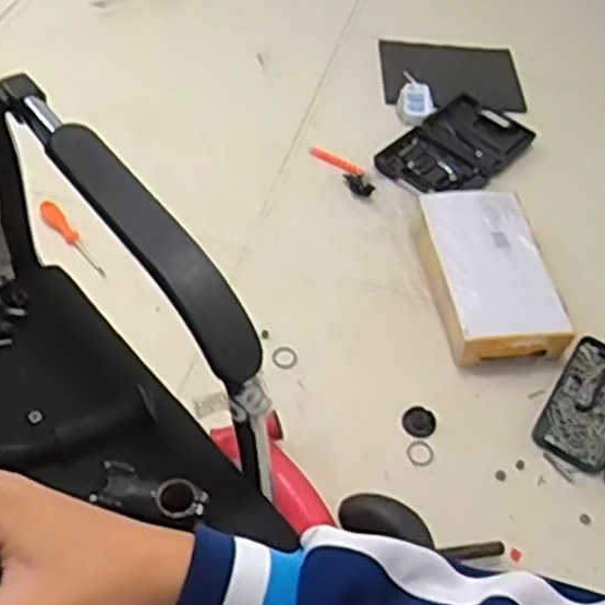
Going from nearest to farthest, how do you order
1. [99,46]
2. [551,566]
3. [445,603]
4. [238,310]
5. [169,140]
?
[445,603] → [238,310] → [551,566] → [169,140] → [99,46]

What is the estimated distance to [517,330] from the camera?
4.452ft

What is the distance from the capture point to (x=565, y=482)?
123.7 centimetres

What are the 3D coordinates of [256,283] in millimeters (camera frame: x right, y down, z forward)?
(-84, -35, 1416)

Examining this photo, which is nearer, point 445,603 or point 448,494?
point 445,603

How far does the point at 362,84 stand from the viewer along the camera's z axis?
1793 mm

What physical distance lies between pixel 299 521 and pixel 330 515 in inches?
1.90

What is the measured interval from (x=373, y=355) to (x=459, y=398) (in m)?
0.17

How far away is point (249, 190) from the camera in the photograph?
62.11 inches

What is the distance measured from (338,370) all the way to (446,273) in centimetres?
26.6

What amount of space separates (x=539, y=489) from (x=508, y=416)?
13.0cm

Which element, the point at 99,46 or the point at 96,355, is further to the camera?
the point at 99,46

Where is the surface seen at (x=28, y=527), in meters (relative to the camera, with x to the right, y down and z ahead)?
(-0.114, 0.093, 0.326)

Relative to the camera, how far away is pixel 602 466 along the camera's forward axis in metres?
1.26

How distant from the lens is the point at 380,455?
122.1cm

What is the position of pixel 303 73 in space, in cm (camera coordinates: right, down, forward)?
(0.2, -52.8, 177.0)

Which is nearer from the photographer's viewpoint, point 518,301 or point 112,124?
point 518,301

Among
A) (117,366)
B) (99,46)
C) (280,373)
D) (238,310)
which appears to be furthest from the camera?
(99,46)

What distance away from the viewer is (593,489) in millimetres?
1234

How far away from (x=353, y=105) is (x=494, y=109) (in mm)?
335

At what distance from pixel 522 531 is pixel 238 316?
2.500 feet

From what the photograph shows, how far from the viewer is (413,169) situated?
1.66 metres

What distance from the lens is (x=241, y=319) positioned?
60.6cm
